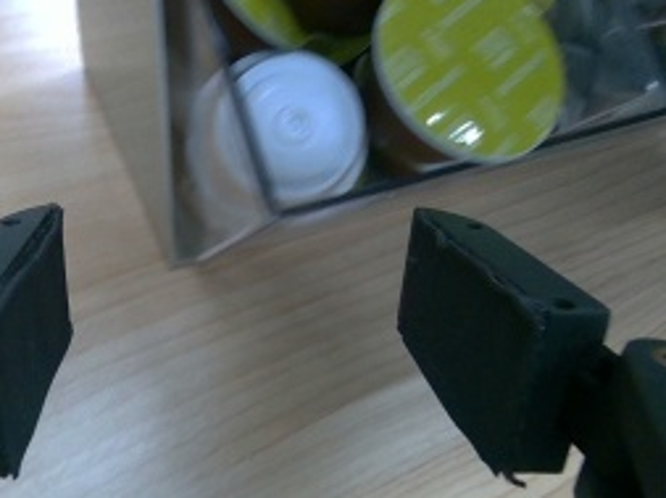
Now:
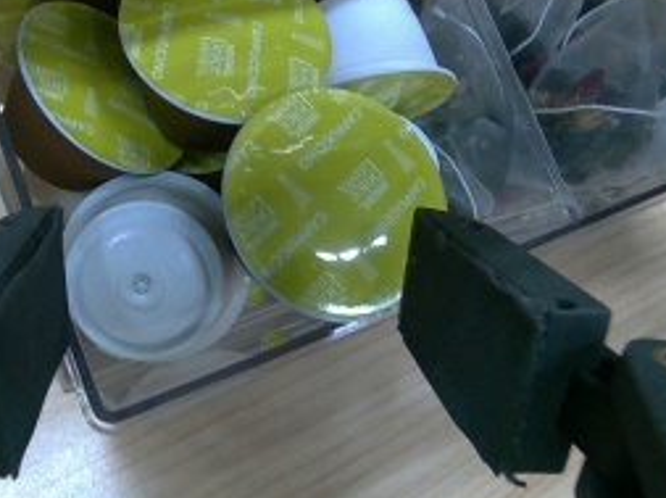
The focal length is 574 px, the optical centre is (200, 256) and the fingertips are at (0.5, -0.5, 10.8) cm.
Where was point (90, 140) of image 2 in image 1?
[247, 6]
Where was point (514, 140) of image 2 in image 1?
[603, 57]
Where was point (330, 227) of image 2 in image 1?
[465, 80]
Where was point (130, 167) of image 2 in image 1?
[273, 37]
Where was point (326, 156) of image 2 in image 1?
[460, 22]
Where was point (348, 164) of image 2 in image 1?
[480, 31]
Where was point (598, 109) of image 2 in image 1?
out of view
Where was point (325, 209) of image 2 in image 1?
[460, 65]
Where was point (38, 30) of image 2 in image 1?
out of view
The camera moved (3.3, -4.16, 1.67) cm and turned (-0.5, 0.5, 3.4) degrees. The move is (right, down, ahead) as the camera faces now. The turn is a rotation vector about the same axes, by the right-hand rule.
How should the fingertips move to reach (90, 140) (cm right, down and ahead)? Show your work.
In image 1: (247, 6)
Lens distortion: small
Without the rotation = (247, 6) rotated by (0.5, -0.5, -3.4) degrees = (227, -2)
Parallax in y = -2 − 140 = -142 px
Pixels from centre = -2 − 256 = -258 px
Depth = (focal length × move down − pixels from centre × move ahead) ÷ parallax = (574 × (-4.16) − (-258) × 1.67) ÷ (-142) = (-2387.84 − (-430.86)) ÷ (-142) = -1956.98 ÷ (-142) = 13.8 cm
Right of the camera = (x − centre x) × depth ÷ focal length = (90 − 200) × 13.8 ÷ 574 = -2.6 cm
Down from the camera = (y − centre y) × depth ÷ focal length = (140 − 256) × 13.8 ÷ 574 = -2.8 cm
From the fingertips = (right, down, depth) − fingertips = (-2.6, -2.8, 13.8) − (0.5, -0.5, 10.8) = (-3.1, -2.3, 3.0) cm
Between the fingers? no
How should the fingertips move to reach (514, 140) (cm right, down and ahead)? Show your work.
In image 1: (603, 57)
Lens distortion: small
Without the rotation = (603, 57) rotated by (0.5, -0.5, -3.4) degrees = (584, 29)
Parallax in y = 29 − 140 = -111 px
Pixels from centre = 29 − 256 = -227 px
Depth = (focal length × move down − pixels from centre × move ahead) ÷ parallax = (574 × (-4.16) − (-227) × 1.67) ÷ (-111) = (-2387.84 − (-379.09)) ÷ (-111) = -2008.75 ÷ (-111) = 18.1 cm
Right of the camera = (x − centre x) × depth ÷ focal length = (514 − 200) × 18.1 ÷ 574 = 9.9 cm
Down from the camera = (y − centre y) × depth ÷ focal length = (140 − 256) × 18.1 ÷ 574 = -3.7 cm
From the fingertips = (right, down, depth) − fingertips = (9.9, -3.7, 18.1) − (0.5, -0.5, 10.8) = (9.4, -3.2, 7.3) cm
Between the fingers? no
